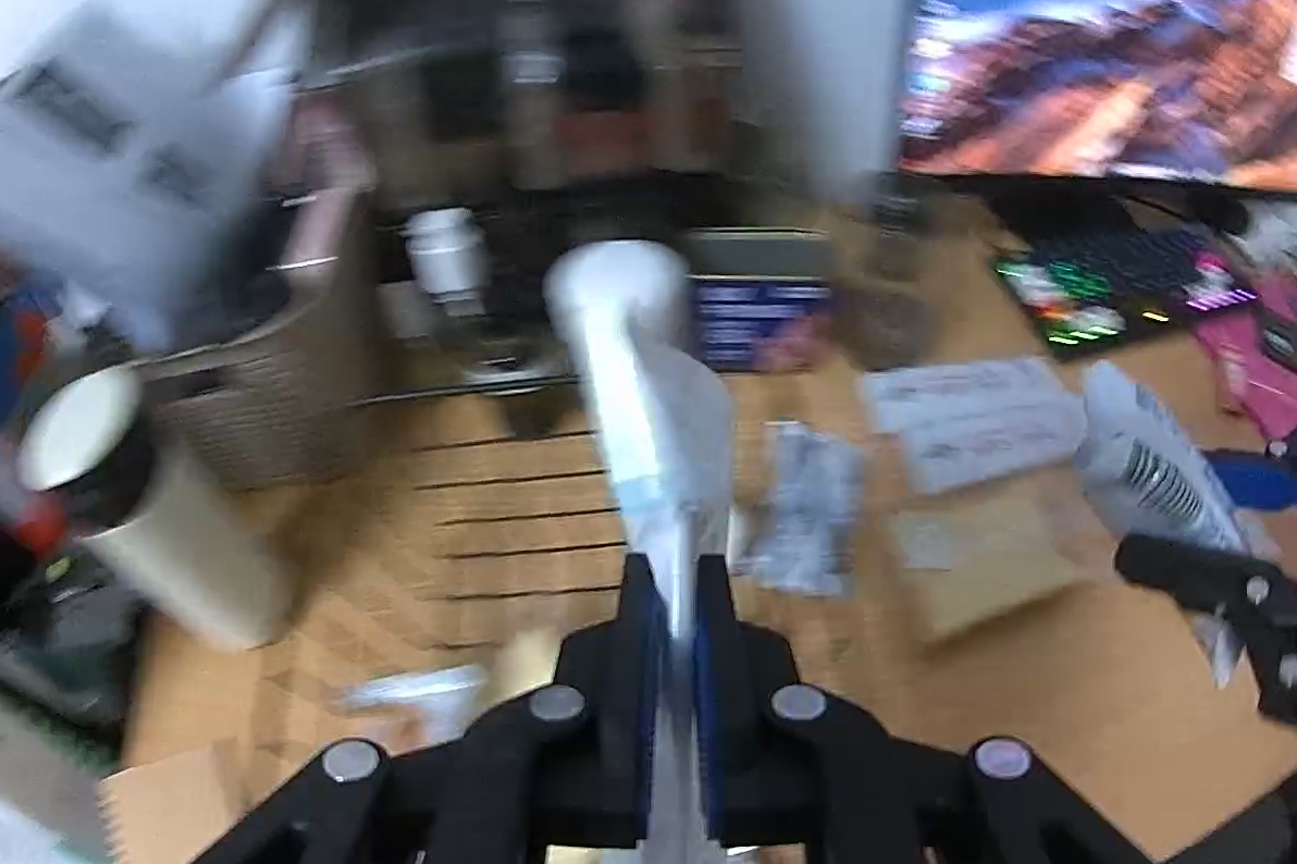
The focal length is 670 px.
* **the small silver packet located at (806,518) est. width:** 4.9 cm.
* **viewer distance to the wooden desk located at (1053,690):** 28.5 cm.
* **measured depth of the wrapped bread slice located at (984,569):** 32.0 cm.
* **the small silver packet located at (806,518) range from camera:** 34.1 cm.
